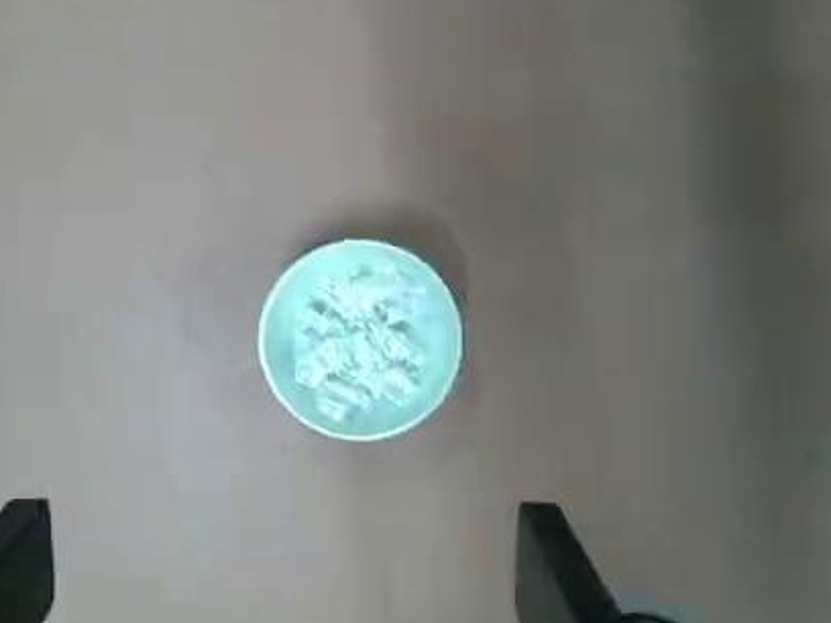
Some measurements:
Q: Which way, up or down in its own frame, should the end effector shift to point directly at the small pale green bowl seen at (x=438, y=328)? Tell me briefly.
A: It's down in the gripper's frame.
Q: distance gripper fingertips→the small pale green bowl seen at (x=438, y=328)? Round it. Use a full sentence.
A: The distance separating the small pale green bowl from the fingertips is 0.40m.
